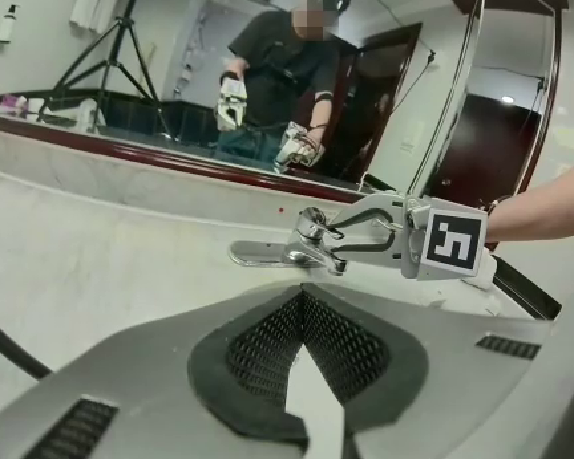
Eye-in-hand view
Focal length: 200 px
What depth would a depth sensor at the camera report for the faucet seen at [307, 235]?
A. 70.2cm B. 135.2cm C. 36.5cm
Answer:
C.
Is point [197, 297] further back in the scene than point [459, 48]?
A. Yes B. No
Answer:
B.
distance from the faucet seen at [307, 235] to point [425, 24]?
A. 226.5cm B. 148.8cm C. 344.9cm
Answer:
B.
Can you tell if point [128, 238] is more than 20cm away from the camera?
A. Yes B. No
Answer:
A.
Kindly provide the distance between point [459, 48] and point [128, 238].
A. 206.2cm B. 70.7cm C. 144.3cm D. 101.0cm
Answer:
C.
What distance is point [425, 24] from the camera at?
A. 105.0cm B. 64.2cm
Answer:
B.
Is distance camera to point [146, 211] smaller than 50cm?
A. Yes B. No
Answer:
A.
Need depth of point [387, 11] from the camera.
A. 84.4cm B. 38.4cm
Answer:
A.
